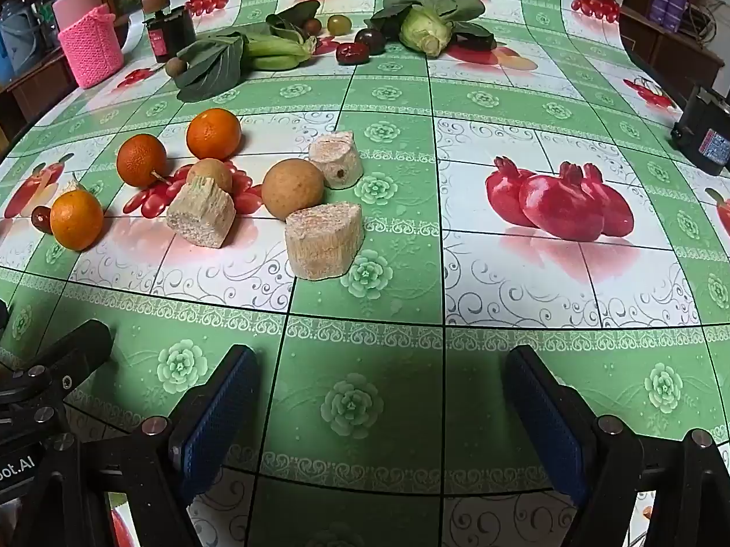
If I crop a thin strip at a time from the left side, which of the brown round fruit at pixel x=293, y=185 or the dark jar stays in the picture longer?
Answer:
The brown round fruit
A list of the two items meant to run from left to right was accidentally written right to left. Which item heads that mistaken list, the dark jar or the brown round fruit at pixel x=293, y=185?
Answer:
The brown round fruit
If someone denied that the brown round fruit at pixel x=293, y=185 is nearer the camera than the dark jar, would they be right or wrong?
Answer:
Wrong
